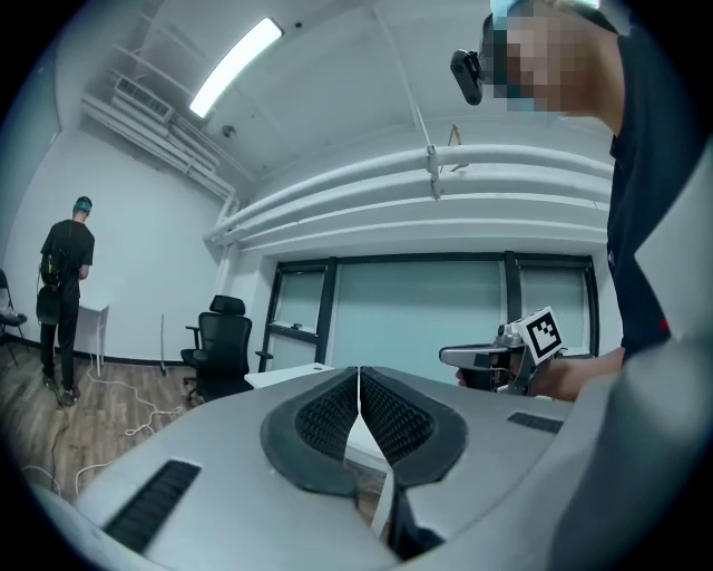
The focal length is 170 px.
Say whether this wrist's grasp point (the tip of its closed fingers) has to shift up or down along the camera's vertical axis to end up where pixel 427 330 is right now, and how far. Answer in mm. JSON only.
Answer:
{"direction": "down", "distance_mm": 361}

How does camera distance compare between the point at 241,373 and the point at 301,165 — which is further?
the point at 301,165

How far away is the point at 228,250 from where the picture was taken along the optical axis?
2264mm

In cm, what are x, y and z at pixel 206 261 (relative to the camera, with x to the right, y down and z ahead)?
(-258.2, -38.3, 227.5)

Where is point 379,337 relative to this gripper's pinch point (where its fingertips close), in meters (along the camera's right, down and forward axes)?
(0.191, 0.461, 1.460)

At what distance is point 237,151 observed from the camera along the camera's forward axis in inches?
77.03

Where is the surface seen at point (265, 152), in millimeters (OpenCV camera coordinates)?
(-1472, -2091, 2060)

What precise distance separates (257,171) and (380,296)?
3065mm

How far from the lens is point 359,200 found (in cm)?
121.5

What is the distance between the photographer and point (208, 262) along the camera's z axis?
91.08 inches

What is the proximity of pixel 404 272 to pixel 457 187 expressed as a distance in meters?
0.883

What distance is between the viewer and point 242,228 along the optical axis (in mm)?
1869

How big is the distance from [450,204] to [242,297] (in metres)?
2.690

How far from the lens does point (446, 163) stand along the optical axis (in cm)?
77.4

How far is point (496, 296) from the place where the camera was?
121.3cm

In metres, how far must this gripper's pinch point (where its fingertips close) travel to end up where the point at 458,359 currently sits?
0.194

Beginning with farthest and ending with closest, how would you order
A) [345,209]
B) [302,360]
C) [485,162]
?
[302,360] > [345,209] > [485,162]

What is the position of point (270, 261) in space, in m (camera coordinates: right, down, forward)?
(-1.255, -0.320, 2.215)

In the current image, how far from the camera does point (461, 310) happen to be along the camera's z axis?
1316mm

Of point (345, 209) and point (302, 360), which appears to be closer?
point (345, 209)

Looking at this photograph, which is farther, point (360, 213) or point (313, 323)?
point (313, 323)

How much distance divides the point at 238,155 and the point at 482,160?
335.7 cm

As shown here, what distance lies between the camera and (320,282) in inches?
79.59

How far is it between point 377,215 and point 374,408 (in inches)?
58.26

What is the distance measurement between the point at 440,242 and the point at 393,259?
0.504 metres

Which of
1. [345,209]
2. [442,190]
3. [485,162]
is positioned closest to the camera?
[485,162]

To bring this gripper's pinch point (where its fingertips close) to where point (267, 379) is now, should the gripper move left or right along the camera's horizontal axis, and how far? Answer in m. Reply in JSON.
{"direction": "left", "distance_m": 0.526}
